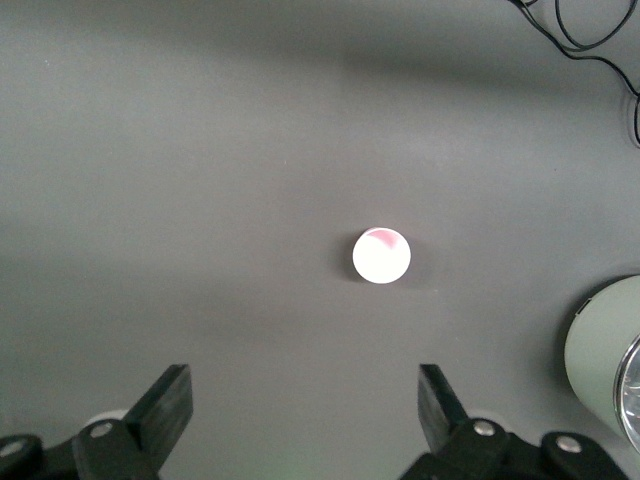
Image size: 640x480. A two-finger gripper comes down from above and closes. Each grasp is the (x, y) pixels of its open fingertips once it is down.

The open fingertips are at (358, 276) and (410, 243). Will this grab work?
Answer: Yes

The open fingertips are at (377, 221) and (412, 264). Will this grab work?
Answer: Yes

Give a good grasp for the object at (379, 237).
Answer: [[355, 272], [408, 240]]

